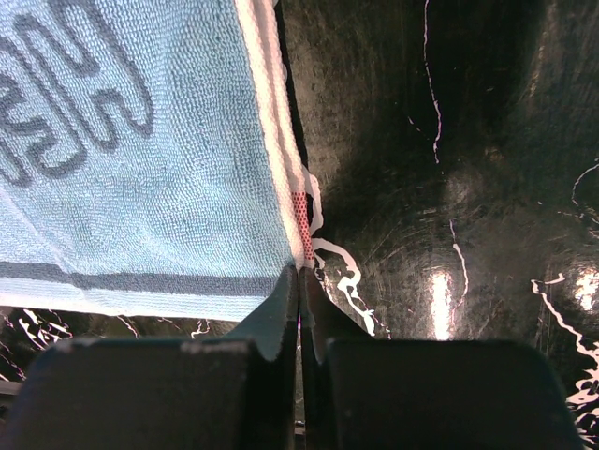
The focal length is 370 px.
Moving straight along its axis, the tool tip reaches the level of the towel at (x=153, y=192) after 2.2 cm.
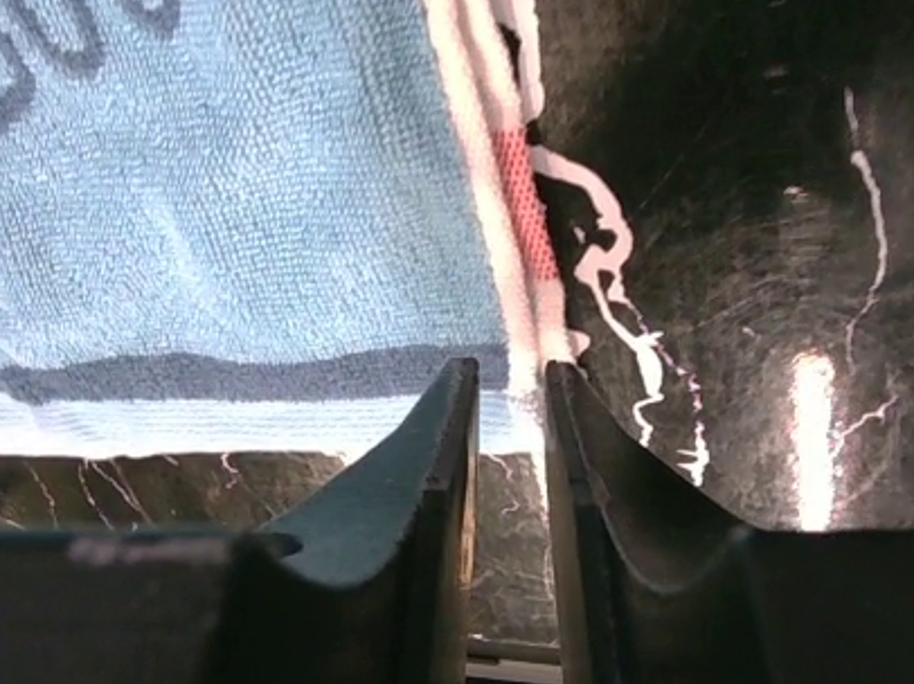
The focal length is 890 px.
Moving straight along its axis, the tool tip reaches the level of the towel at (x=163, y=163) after 3.4 cm.
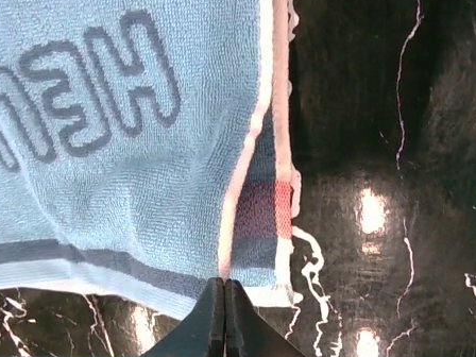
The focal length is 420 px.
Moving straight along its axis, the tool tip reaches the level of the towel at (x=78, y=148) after 8.1 cm.
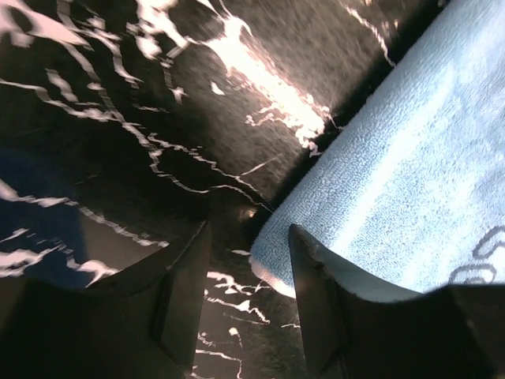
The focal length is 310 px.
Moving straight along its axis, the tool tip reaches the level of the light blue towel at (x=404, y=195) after 2.8 cm.
